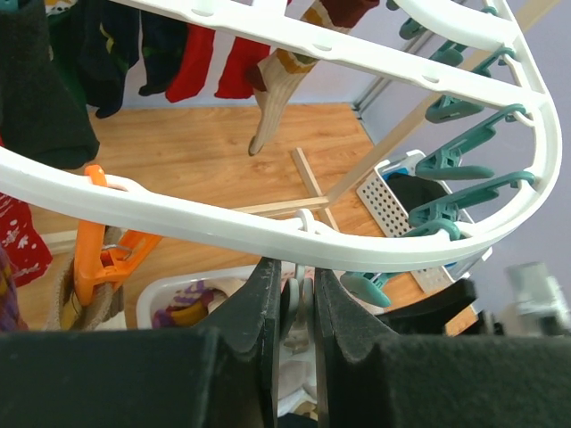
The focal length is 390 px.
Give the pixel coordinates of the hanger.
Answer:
(185,215)

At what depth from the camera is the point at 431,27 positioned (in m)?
0.262

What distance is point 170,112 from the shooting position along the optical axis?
0.722 meters

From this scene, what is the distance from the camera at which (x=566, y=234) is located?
0.751 metres

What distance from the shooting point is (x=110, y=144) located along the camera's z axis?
631 mm

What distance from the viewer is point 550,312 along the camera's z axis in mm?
232

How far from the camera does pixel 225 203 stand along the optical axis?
2.232 ft

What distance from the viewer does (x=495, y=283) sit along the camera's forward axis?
88.6 cm

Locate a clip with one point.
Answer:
[308, 296]

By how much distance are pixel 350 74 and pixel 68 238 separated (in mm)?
731

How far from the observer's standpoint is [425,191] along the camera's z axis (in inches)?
32.97

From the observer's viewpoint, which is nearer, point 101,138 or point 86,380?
point 86,380

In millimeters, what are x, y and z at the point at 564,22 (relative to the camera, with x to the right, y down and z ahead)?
(519, -356, 691)

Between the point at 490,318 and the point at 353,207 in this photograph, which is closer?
the point at 490,318

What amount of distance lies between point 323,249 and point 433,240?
44mm

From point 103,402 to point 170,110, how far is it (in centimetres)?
75.1

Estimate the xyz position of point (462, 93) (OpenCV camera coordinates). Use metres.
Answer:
(0.100, -0.068, 0.213)

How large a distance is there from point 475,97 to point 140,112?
1.996 ft

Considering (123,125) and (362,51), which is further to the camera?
(123,125)
